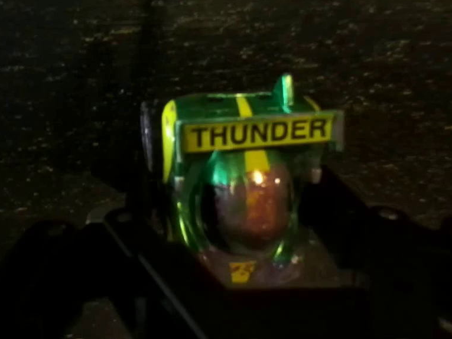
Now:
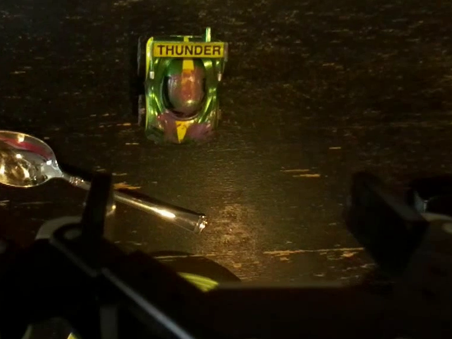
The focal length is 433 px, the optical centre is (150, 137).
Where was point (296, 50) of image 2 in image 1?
[403, 107]
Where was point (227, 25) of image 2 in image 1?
[290, 69]
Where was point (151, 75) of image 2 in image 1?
[177, 182]
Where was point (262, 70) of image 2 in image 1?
[349, 144]
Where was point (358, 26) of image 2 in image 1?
out of view
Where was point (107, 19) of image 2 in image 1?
[73, 69]
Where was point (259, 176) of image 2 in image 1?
hidden
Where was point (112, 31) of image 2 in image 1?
[84, 90]
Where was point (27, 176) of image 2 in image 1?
out of view
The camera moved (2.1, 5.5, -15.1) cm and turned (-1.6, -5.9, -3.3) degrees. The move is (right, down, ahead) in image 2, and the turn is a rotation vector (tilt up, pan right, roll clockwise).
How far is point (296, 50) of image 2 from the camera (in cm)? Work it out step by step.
Same point in image 1: (403, 107)
Lens distortion: small
With the camera's turn undone = (403, 107) rotated by (1.6, 5.9, 3.3) degrees = (469, 109)
Parallax in x = 469 - 296 = 173 px
Pixels from centre = 469 - 150 = 319 px
Depth = (focal length * move right - pixels from centre * move ahead) / parallax = (433 * 2.1 - 319 * (-15.1)) / 173 = (909.3 - (-4816.9)) / 173 = 5726.2 / 173 = 33.1 cm
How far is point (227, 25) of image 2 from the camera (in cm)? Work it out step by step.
Same point in image 1: (290, 69)
Lens distortion: small
With the camera's turn undone = (290, 69) rotated by (1.6, 5.9, 3.3) degrees = (346, 63)
Parallax in x = 346 - 227 = 119 px
Pixels from centre = 346 - 150 = 196 px
Depth = (focal length * move right - pixels from centre * move ahead) / parallax = (433 * 2.1 - 196 * (-15.1)) / 119 = (909.3 - (-2959.6)) / 119 = 3868.9 / 119 = 32.5 cm
